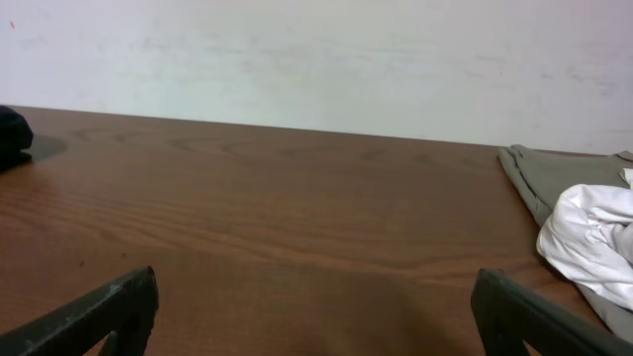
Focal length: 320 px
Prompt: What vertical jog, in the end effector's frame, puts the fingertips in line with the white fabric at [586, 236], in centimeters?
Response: down: 10.5 centimeters

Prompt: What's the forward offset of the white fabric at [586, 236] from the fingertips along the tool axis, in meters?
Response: around 0.180 meters

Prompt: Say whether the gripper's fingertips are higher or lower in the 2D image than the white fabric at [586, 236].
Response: lower

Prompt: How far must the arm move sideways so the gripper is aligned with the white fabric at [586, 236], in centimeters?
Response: right: 25.6 centimeters

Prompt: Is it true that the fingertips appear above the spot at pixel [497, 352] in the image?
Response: yes

